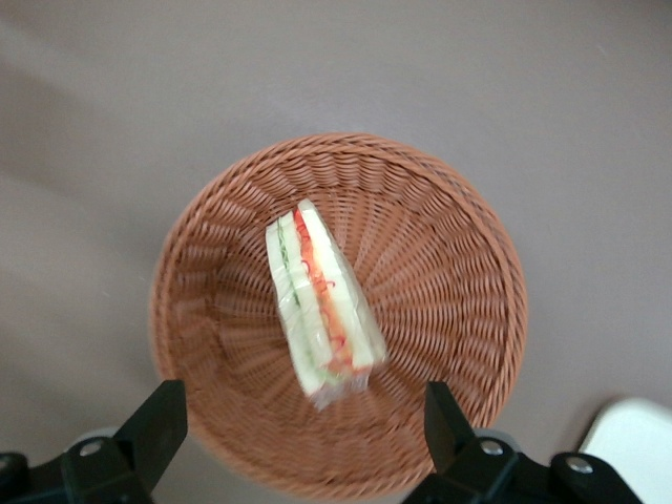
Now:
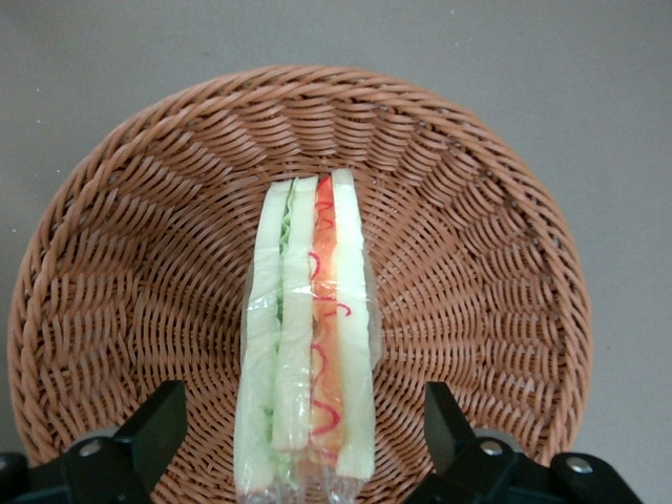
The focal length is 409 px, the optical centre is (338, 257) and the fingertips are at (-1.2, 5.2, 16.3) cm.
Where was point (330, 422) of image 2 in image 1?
[340, 344]
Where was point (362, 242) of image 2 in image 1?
[330, 241]
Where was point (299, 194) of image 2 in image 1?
[284, 227]
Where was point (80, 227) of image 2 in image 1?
[176, 273]
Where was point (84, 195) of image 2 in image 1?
[174, 255]
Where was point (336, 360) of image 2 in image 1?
[334, 312]
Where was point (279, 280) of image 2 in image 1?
[290, 283]
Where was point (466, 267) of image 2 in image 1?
[440, 249]
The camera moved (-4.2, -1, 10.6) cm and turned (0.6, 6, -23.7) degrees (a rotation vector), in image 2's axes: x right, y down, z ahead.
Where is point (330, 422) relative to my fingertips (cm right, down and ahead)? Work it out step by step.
Match in image 1: (340, 344)
Lens distortion: small
Corrected for the turn = (340, 344) rotated by (-0.6, -6, 23.7) degrees = (262, 334)
Parallax in y = 334 - 422 = -88 px
Pixels from centre = 334 - 257 = 77 px
Depth = (focal length * move down - pixels from centre * move ahead) / parallax = (409 * (-1) - 77 * 10.6) / (-88) = (-409 - 816.2) / (-88) = -1225.2 / (-88) = 13.9 cm
Right of the camera = (x - centre x) * depth / focal length = (330 - 338) * 13.9 / 409 = -0.3 cm
Down from the camera = (y - centre y) * depth / focal length = (422 - 257) * 13.9 / 409 = 5.6 cm
Offset = (right, down, depth) - fingertips = (-0.3, 5.6, 13.9) - (-1.2, 5.2, 16.3) = (0.9, 0.4, -2.4) cm
Would the fingertips close on that exact spot? yes
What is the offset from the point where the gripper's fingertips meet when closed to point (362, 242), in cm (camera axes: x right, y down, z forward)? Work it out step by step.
Match in image 1: (330, 241)
Lens distortion: small
Corrected for the turn = (330, 241) rotated by (-0.6, -6, 23.7) degrees = (294, 234)
Parallax in x = 294 - 362 = -68 px
Pixels from centre = 294 - 338 = -44 px
Depth = (focal length * move right - pixels from centre * move ahead) / parallax = (409 * (-4.2) - (-44) * 10.6) / (-68) = (-1717.8 - (-466.4)) / (-68) = -1251.4 / (-68) = 18.4 cm
Right of the camera = (x - centre x) * depth / focal length = (362 - 338) * 18.4 / 409 = 1.1 cm
Down from the camera = (y - centre y) * depth / focal length = (242 - 257) * 18.4 / 409 = -0.7 cm
Offset = (right, down, depth) - fingertips = (1.1, -0.7, 18.4) - (-1.2, 5.2, 16.3) = (2.3, -5.9, 2.1) cm
Would the fingertips close on that exact spot? no
